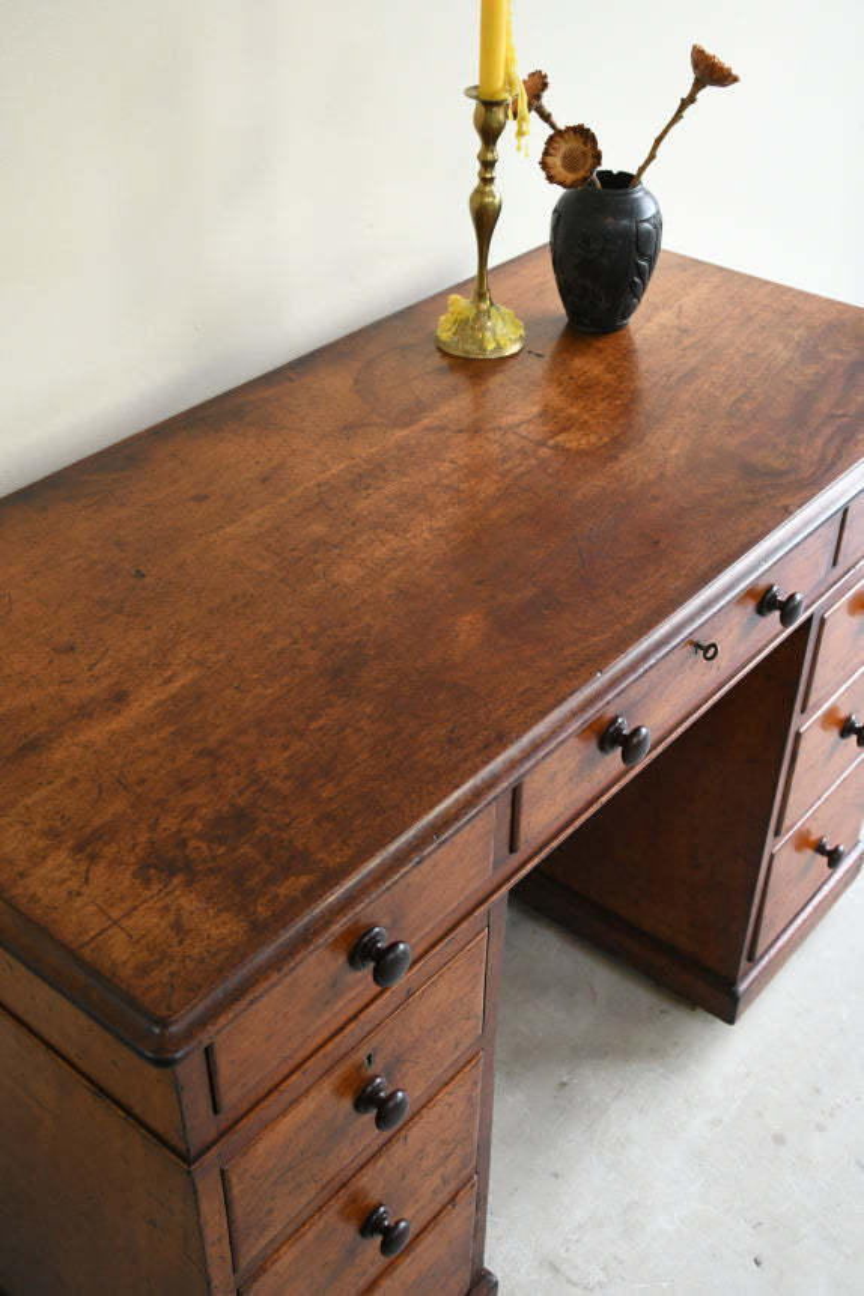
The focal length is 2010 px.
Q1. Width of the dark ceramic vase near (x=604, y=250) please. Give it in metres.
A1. 0.10 m

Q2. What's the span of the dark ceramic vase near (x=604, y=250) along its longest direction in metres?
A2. 0.14 m

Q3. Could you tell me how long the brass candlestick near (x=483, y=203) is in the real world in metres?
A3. 0.24 m

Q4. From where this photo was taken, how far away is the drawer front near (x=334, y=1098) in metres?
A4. 1.40 m

